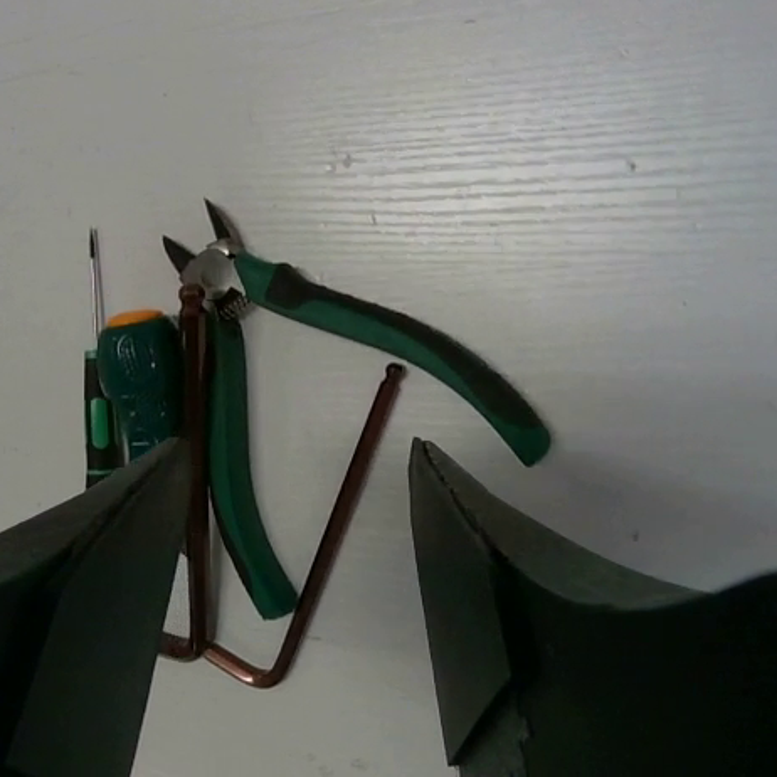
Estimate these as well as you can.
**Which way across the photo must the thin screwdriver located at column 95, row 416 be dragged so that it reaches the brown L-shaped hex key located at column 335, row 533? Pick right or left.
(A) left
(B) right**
B

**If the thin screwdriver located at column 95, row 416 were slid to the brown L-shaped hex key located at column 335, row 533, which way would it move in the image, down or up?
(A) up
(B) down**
B

